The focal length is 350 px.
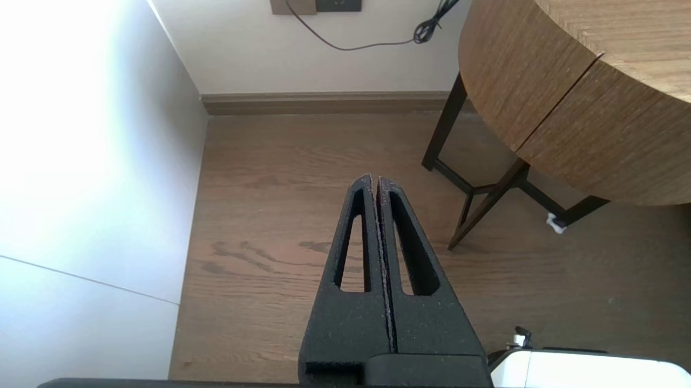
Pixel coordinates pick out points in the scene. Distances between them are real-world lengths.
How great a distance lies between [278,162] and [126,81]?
40.5cm

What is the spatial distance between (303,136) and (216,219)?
12.55 inches

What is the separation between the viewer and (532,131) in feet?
1.305

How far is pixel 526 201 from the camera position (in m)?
0.898

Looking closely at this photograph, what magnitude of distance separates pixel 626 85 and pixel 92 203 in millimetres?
664

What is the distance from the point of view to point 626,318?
782mm

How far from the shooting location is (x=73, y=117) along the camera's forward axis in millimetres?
482

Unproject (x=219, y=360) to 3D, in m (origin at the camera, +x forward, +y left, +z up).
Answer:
(0.752, 0.272, -0.349)

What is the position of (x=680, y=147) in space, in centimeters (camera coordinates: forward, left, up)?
(30.9, -29.8, 4.5)

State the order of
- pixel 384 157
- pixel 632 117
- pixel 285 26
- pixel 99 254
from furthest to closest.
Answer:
pixel 384 157
pixel 285 26
pixel 99 254
pixel 632 117

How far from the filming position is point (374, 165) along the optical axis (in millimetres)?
936

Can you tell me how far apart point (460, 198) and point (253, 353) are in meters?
0.616

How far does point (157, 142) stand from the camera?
707 mm

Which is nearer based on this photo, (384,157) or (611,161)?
(611,161)

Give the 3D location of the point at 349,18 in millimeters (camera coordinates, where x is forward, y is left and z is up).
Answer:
(718, -7, 372)

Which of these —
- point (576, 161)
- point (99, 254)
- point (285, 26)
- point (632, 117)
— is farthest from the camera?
point (285, 26)

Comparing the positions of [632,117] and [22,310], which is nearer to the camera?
[632,117]

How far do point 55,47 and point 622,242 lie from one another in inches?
46.12

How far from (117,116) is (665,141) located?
0.722m

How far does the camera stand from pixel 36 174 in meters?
0.423

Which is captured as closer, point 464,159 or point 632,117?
point 632,117

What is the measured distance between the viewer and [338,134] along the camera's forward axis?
3.184ft

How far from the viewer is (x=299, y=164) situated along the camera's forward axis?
93.5 cm
